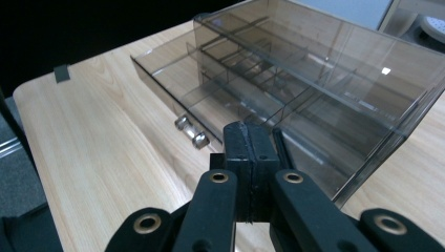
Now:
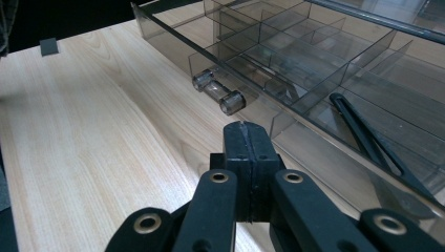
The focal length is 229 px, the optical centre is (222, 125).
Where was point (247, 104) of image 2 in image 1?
[210, 141]
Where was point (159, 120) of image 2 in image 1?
[155, 139]
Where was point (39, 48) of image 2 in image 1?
[53, 75]
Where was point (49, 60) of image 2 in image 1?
[63, 86]
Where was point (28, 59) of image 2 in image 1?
[46, 86]
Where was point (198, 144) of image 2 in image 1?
[186, 159]
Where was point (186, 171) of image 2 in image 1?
[176, 181]
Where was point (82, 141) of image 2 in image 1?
[96, 158]
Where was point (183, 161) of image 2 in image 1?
[174, 173]
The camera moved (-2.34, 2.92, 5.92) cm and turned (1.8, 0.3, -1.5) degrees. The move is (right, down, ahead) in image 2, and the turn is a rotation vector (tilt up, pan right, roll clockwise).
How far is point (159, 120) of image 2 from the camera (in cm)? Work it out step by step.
In image 1: (155, 139)
Lens distortion: small
Without the rotation = (155, 139) rotated by (-1.8, -0.3, 1.5) degrees = (153, 144)
Shift in y = 144 - 120 = 24 px
Pixels from centre = 144 - 125 = 19 px
Depth = (focal length * move down - pixels from centre * move ahead) / shift = (229 * 2.92 - 19 * 5.92) / 24 = (668.68 - 112.48) / 24 = 556.2 / 24 = 23.2 cm
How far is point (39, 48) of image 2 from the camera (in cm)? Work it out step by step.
In image 1: (53, 75)
Lens distortion: small
Without the rotation = (53, 75) rotated by (-1.8, -0.3, 1.5) degrees = (54, 78)
Shift in y = 78 - 48 = 30 px
Pixels from centre = 78 - 125 = -47 px
Depth = (focal length * move down - pixels from centre * move ahead) / shift = (229 * 2.92 - (-47) * 5.92) / 30 = (668.68 - (-278.24)) / 30 = 946.92 / 30 = 31.6 cm
